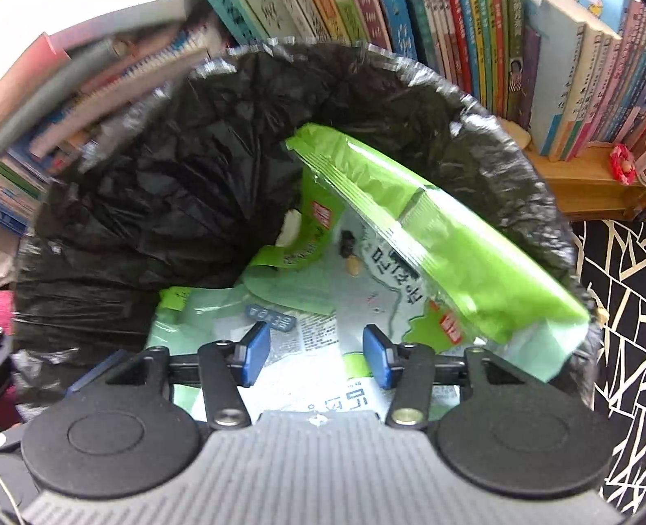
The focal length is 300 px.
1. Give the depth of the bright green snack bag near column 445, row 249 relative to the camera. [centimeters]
I'd say 11 centimeters.
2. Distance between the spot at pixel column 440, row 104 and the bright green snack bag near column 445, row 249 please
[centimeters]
About 6 centimeters apart.
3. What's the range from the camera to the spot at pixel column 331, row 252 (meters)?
0.21 meters from the camera.
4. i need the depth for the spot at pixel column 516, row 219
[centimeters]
Somewhere near 10 centimeters.
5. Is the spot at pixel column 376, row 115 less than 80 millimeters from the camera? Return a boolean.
False
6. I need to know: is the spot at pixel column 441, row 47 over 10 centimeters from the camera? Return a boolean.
True
